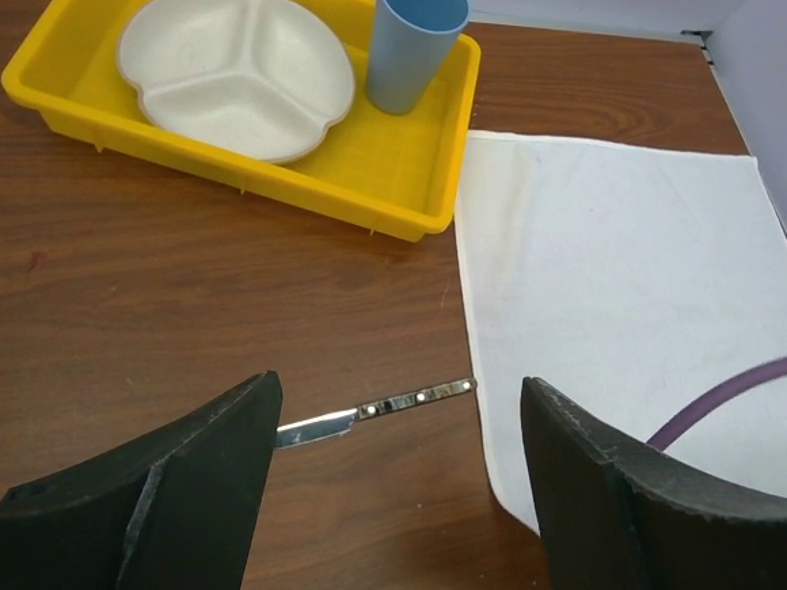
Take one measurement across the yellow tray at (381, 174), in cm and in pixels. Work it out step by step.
Real size ~ 37.2 cm
Opposite edges: (44, 15), (466, 138)
Apparent size = sqrt((466 - 44)**2 + (138 - 15)**2) = 440 px
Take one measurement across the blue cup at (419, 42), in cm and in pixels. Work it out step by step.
Real size ~ 7.4 cm
Opposite edges: (373, 36), (451, 46)
Apparent size = sqrt((451 - 373)**2 + (46 - 36)**2) = 79 px
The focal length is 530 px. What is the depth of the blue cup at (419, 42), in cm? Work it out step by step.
Distance from the camera = focal length * real size / apparent size = 530 * 7.4 / 79 = 49.6 cm
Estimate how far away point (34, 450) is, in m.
0.376
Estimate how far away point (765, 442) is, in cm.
58.2
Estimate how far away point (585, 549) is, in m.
0.091
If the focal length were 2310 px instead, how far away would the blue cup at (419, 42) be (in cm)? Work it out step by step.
Distance from the camera = focal length * real size / apparent size = 2310 * 7.4 / 79 = 216.4 cm
